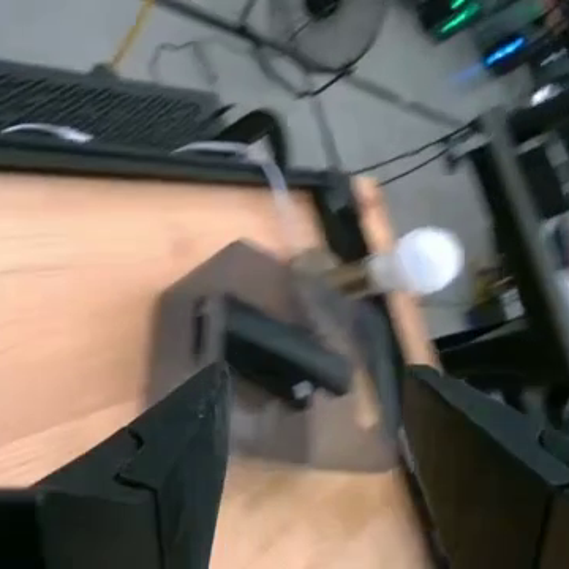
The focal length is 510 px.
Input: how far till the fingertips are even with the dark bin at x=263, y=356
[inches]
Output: 9.8 inches
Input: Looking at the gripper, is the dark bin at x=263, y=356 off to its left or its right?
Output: Left
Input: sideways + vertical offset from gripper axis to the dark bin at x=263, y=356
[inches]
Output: 0.5 inches to the left / 4.9 inches down
